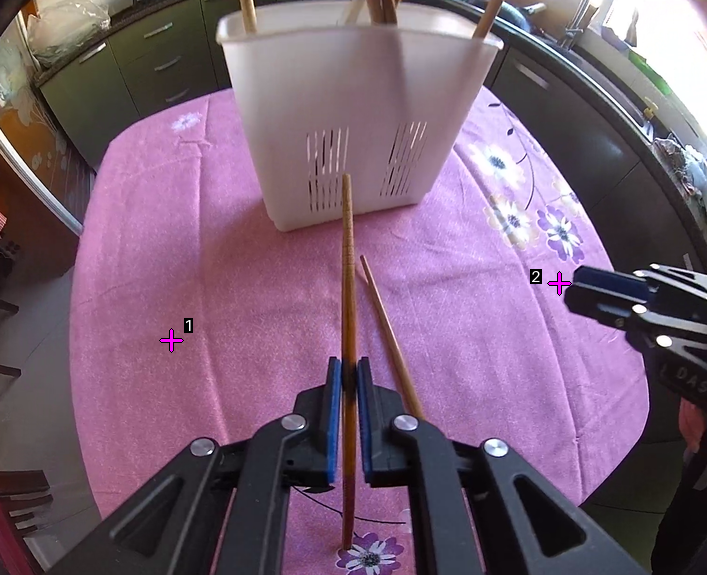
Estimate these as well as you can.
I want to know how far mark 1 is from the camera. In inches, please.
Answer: 7.1
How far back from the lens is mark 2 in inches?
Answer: 9.0
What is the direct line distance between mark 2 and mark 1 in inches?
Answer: 13.4
